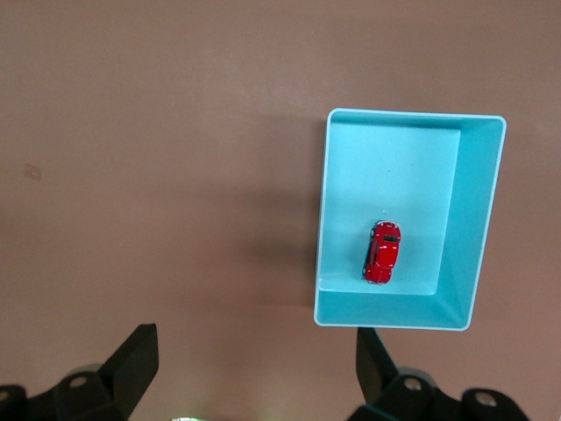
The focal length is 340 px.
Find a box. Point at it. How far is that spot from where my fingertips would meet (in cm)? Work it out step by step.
Where the fingertips would meet: at (260, 335), depth ≈ 16.4 cm
Box: at (473, 219), depth ≈ 51.3 cm
Forward = object depth - fingertip depth = 51.3 - 16.4 = 34.9 cm
Right of the fingertips ≈ 30.2 cm
Down from the fingertips ≈ -4.8 cm
Distance = √(forward² + right² + down²) = √(34.9² + 30.2² + (-4.8)²) = 46.4 cm
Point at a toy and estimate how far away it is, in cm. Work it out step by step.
Position in the image: (383, 252)
Edges: (376, 284), (389, 222)
Apparent span = √((389 - 376)² + (284 - 222)²) = 63 px
Real span ≈ 10.8 cm
Depth = focal length · real span / apparent span = 340 · 10.8 / 63 = 58.3 cm
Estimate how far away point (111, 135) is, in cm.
55.5
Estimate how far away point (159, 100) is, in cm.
54.2
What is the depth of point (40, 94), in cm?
54.1
